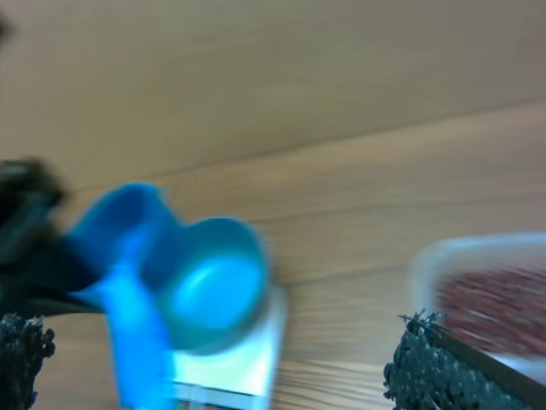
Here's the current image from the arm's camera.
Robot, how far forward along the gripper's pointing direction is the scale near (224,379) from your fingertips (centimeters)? ~21.6 centimetres
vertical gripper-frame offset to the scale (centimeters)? down by 27.4 centimetres
